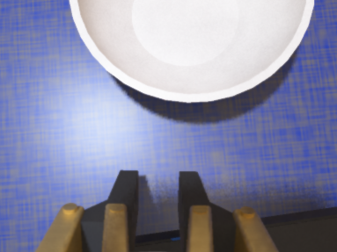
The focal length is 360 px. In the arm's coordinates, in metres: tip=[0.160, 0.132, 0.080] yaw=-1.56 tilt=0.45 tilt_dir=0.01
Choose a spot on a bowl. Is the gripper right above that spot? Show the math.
Bowl: at (192, 22)
Going straight down, the gripper lands at: (158, 189)
Error right in the image ≈ 0.015 m
Error up in the image ≈ 0.078 m
Image right, in the arm's axes = (cos(yaw), sin(yaw)) = (cos(-1.56), sin(-1.56)) = (0.011, -1.000)
Image up, in the arm's axes = (-sin(yaw), cos(yaw)) = (1.000, 0.011)
Move = error right × image right + error up × image up = 0.015 × (0.011, -1.000) + 0.078 × (1.000, 0.011) = (0.078, -0.014) m
Target = tip + move = (0.160, 0.132) + (0.078, -0.014) = (0.238, 0.118) m
Length of the move = √(0.078² + (-0.014)²) = 0.079 m
Lined up (within 0.02 m)? 0.079 ≥ 0.02, so no
